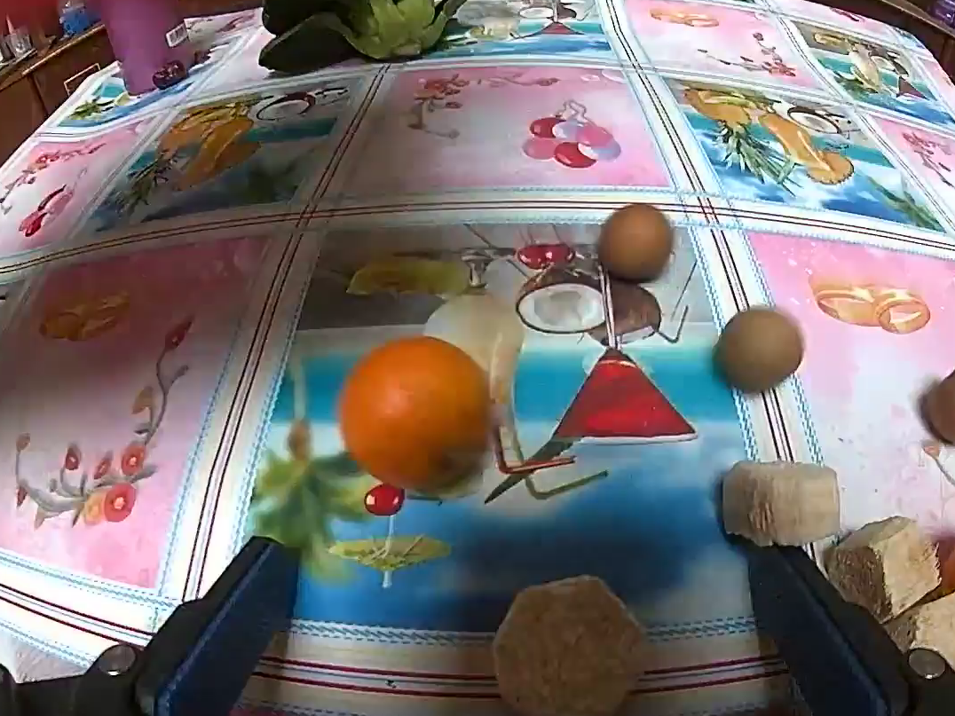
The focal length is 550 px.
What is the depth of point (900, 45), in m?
0.33
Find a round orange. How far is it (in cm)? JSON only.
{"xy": [416, 410], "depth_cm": 10.1}
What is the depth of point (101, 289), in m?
0.16
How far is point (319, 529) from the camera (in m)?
0.11
